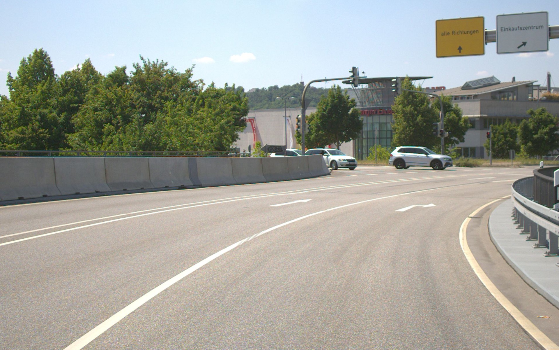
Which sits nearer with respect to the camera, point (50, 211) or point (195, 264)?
point (195, 264)

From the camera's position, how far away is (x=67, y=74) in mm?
67794

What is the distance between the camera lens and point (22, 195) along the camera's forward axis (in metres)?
26.4

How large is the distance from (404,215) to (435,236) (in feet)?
19.0

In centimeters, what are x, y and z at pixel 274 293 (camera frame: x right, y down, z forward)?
(-3, 137, 1124)

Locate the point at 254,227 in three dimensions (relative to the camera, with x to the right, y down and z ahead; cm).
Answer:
(-48, 115, 2056)

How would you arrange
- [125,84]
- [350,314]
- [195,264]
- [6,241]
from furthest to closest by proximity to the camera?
[125,84]
[6,241]
[195,264]
[350,314]

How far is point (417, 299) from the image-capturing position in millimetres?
10939

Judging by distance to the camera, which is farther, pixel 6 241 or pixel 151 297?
pixel 6 241

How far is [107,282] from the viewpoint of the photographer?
11.8m

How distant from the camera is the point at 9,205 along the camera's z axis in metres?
25.3

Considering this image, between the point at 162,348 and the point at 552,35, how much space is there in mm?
45448

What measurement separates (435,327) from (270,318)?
1.55 metres

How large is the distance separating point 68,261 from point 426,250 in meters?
6.11

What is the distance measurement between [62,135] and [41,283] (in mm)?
56266

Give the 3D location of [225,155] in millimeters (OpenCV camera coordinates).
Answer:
(-2537, -776, 48839)

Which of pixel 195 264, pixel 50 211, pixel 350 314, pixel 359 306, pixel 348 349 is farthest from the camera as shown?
pixel 50 211

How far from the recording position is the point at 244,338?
848 cm

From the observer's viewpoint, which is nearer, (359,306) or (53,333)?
(53,333)

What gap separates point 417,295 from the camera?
11.3 metres

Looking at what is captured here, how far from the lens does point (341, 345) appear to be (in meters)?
8.28

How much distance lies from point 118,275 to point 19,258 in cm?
232

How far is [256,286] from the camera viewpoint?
1180 cm
